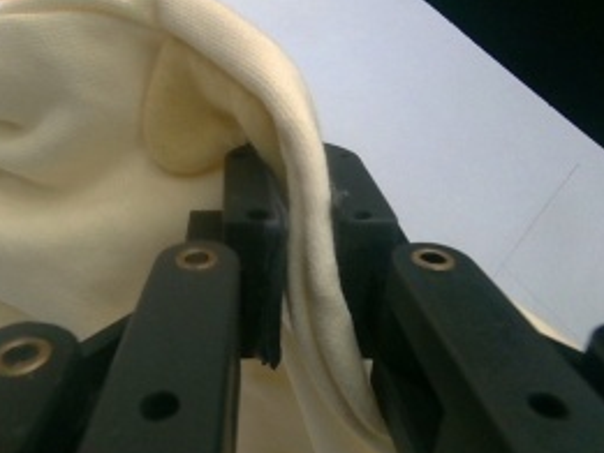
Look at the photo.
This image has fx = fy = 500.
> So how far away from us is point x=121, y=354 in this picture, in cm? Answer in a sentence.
It's 5.9 cm away.
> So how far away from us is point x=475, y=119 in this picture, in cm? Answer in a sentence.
It's 41.6 cm away.
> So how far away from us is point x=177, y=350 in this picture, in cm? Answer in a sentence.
It's 6.0 cm away.
